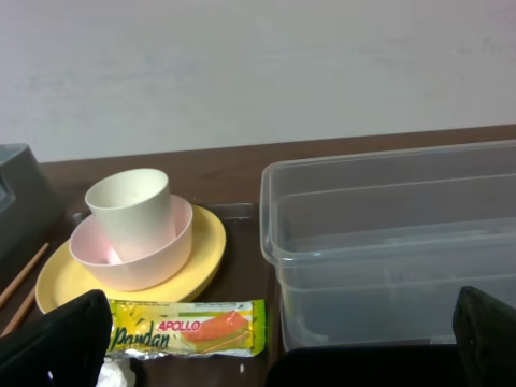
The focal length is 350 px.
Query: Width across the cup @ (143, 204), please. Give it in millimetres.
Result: 68 mm
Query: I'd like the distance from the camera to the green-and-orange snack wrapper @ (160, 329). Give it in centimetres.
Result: 27.0 cm
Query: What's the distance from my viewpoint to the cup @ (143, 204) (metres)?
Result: 0.298 m
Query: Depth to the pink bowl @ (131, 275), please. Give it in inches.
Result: 12.3 in
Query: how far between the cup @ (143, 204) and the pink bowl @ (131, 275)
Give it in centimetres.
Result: 6.8 cm
